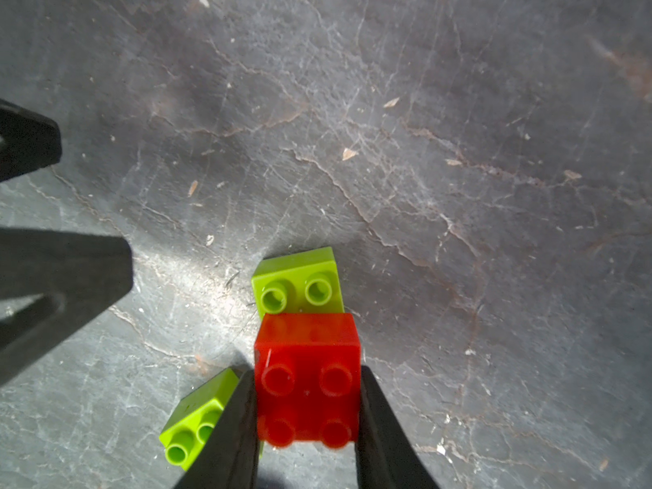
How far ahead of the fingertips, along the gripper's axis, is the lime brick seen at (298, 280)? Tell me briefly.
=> 0.020 m in the pointing direction.
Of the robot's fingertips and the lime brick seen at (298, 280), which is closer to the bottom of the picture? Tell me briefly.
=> The robot's fingertips are closer to the bottom edge than the lime brick seen at (298, 280).
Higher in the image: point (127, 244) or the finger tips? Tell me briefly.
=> In the image, point (127, 244) appears higher than the finger tips.
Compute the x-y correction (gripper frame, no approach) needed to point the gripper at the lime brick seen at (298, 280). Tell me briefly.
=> You'd move 0.003 m to the left and 0.031 m up.
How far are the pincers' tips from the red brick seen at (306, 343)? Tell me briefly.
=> 0.025 m from the fingertips.
